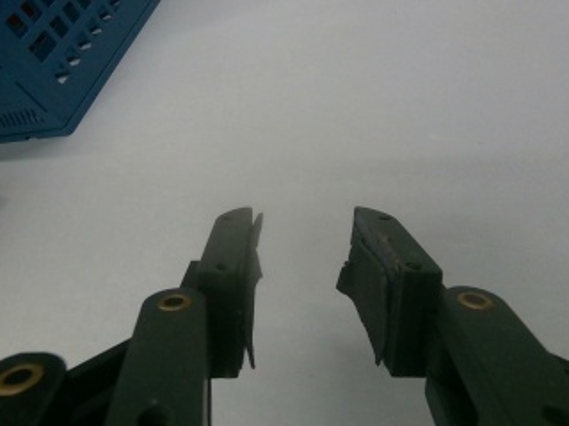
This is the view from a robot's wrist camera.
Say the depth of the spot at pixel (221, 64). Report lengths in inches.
10.1 inches.
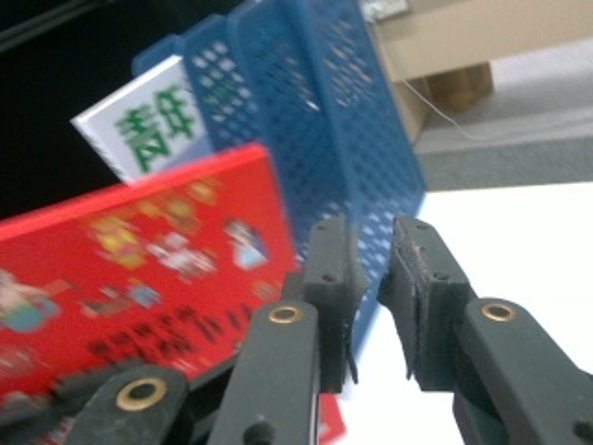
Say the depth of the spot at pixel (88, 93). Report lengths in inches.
49.1 inches.
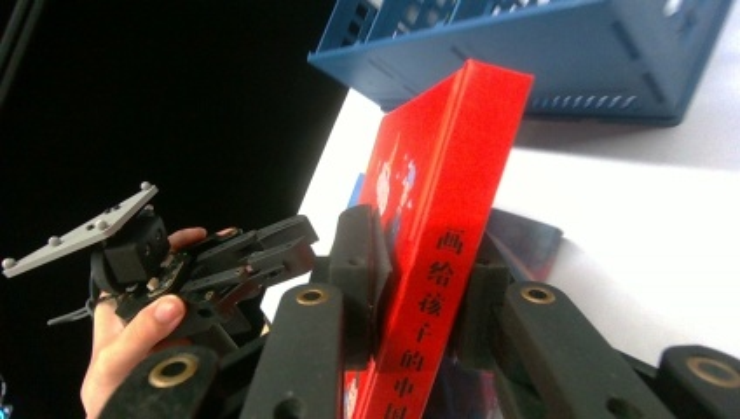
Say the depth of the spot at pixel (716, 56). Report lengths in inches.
7.1 inches.
